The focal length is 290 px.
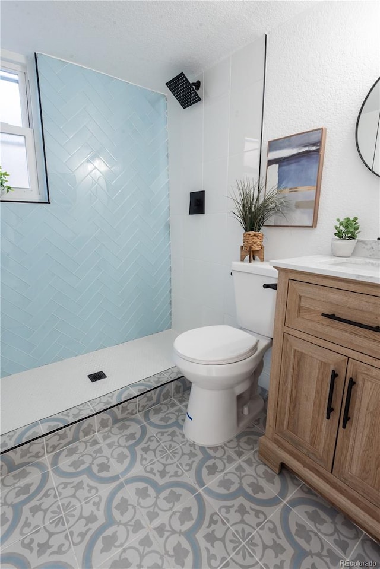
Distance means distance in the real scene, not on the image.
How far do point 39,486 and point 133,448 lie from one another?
422 mm

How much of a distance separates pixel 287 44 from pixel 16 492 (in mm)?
2440

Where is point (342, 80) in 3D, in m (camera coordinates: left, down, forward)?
(-0.68, -0.90, 1.27)

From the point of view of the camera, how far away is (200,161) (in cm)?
203

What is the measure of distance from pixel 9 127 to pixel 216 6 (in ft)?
4.37

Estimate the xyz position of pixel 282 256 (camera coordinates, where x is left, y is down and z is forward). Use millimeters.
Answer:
(-528, -159, 1631)

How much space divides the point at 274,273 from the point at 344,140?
0.68 m

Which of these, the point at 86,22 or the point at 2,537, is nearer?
the point at 2,537

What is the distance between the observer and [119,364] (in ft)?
6.66

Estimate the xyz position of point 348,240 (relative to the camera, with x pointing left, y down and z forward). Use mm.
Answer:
(-702, -198, 1272)

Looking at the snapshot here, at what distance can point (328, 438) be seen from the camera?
1062 mm

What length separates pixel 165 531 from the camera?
106cm

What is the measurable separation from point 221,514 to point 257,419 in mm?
586

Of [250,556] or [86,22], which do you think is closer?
[250,556]

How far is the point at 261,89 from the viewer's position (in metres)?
1.59

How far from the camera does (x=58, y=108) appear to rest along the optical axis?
1.80m

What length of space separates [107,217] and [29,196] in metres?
0.51

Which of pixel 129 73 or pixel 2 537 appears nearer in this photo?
pixel 2 537

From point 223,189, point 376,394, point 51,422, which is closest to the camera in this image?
point 376,394

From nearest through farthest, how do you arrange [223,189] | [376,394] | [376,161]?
[376,394]
[376,161]
[223,189]

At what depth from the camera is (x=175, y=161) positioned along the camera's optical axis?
7.42ft

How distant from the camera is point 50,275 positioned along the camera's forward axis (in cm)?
194

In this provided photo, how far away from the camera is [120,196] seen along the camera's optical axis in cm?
215
